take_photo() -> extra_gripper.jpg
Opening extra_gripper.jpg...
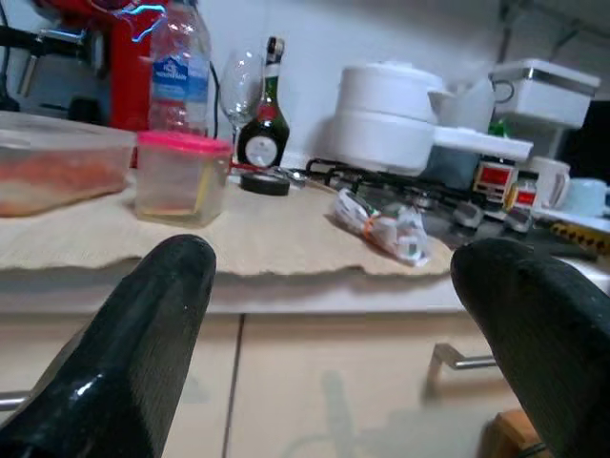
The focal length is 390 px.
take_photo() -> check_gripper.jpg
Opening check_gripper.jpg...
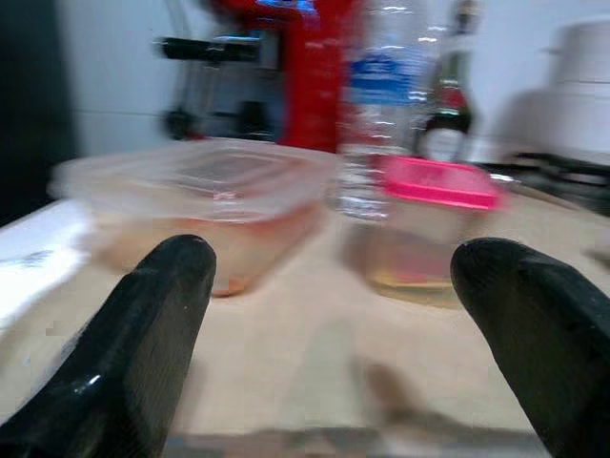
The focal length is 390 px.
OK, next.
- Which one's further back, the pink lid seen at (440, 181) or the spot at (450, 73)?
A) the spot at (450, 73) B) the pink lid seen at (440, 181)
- A
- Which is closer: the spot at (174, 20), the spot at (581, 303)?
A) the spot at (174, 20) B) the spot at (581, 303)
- B
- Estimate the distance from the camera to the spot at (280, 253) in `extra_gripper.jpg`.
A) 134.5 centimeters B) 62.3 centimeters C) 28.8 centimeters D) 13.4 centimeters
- C
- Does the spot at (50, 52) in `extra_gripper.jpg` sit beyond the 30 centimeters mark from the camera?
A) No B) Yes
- B
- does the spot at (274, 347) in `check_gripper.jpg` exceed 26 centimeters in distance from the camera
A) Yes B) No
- B
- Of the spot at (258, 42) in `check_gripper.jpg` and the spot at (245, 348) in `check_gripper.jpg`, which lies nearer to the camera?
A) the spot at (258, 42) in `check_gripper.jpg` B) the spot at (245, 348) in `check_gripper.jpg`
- B
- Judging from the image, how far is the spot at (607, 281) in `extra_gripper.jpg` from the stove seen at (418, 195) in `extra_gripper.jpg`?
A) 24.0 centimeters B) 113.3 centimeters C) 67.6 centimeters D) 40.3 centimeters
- A
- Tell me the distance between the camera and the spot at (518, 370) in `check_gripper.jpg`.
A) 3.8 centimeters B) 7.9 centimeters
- B
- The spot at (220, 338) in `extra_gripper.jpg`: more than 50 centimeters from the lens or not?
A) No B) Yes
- A
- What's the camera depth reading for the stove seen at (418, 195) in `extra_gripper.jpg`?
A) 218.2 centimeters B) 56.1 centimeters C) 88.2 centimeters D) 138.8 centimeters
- B
